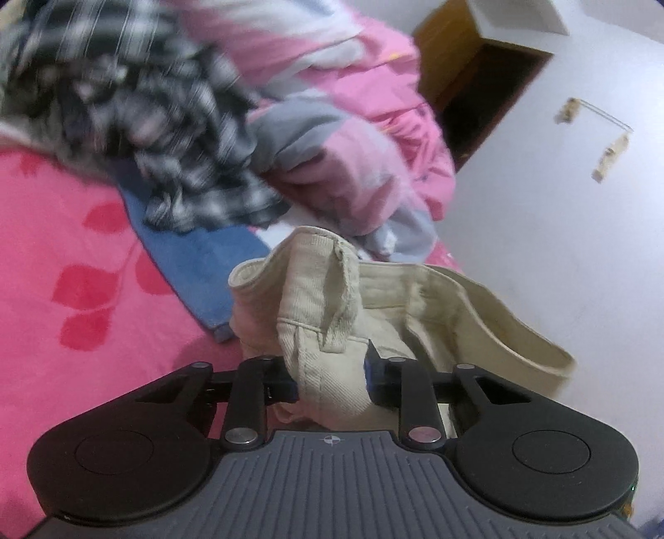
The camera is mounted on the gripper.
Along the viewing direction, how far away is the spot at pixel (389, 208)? approx. 44.8 centimetres
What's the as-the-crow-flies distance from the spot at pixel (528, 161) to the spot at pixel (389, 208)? approx. 158.2 centimetres
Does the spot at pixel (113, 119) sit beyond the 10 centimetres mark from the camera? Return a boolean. true
